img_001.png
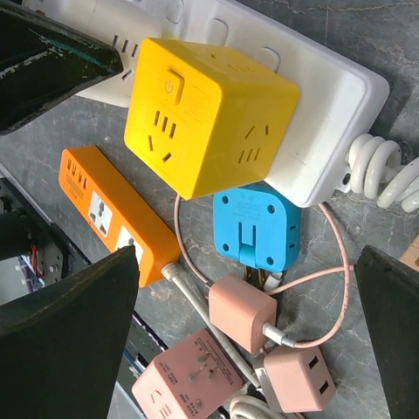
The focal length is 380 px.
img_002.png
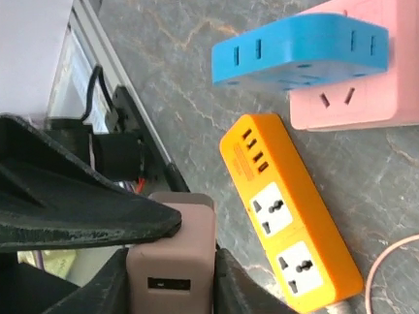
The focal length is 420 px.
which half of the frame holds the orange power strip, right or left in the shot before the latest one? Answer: left
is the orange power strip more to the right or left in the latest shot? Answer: right
